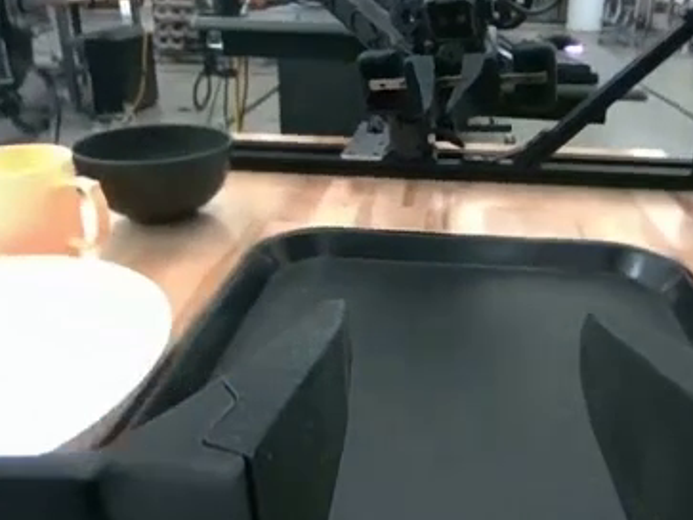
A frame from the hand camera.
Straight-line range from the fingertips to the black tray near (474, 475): 0.27 meters.
